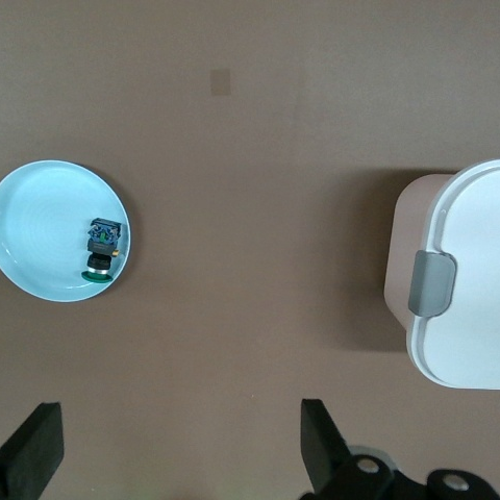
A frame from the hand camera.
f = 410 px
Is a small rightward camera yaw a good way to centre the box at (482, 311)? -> yes
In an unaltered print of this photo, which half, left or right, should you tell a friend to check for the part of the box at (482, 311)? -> right
